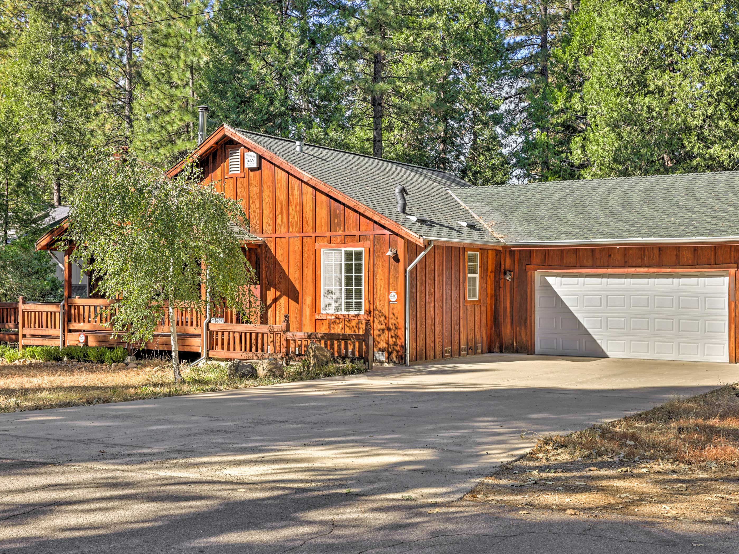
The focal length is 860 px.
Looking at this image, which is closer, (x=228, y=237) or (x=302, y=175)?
(x=228, y=237)

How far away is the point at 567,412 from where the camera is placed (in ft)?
38.6

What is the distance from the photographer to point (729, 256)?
61.7ft

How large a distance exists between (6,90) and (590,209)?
31.7 metres

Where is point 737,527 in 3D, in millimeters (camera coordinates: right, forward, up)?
(2658, 6064, -1807)

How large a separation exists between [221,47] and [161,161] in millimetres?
4996

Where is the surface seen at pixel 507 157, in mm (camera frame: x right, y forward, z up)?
(6103, 37893, 5316)

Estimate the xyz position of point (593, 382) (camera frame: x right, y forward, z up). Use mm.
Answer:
(4105, 15527, -1926)

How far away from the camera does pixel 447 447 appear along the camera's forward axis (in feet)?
30.7

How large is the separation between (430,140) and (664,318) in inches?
778

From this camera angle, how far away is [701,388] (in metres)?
14.4

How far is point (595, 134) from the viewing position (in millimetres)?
32472

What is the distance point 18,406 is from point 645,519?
32.4 feet

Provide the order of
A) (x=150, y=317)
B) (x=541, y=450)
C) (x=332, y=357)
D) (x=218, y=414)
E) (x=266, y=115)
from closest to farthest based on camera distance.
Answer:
(x=541, y=450)
(x=218, y=414)
(x=150, y=317)
(x=332, y=357)
(x=266, y=115)

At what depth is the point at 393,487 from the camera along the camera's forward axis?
7.54 meters

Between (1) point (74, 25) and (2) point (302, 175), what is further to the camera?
(1) point (74, 25)

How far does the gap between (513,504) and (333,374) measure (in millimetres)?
10559

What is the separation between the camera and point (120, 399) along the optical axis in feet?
45.6

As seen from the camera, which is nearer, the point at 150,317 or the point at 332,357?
the point at 150,317

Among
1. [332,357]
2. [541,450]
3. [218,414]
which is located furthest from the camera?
[332,357]

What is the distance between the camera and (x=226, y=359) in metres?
19.6

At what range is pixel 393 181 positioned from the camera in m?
23.8

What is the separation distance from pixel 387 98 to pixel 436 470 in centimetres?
2971
